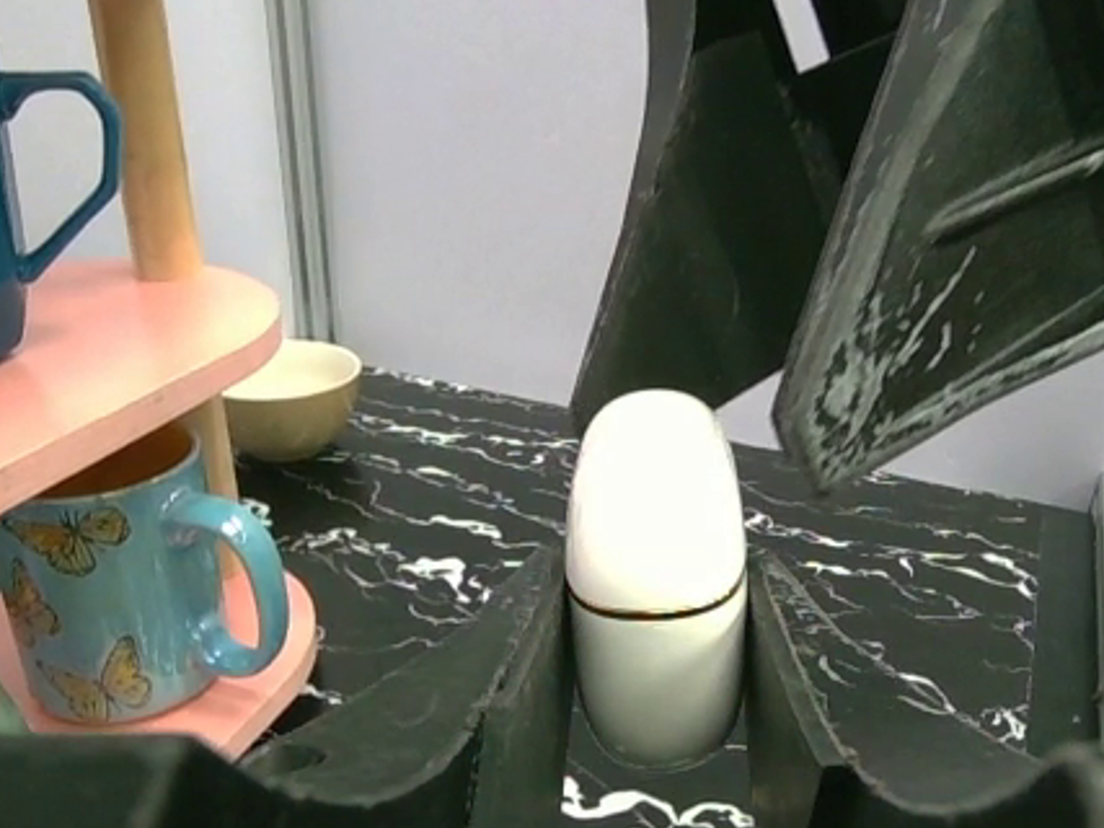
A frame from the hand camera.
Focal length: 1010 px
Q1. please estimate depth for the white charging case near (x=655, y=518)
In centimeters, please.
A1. 11.9 cm or so.

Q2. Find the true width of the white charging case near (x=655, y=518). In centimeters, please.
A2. Somewhere near 2.1 cm.

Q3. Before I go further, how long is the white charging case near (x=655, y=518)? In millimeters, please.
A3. It's about 49 mm long.

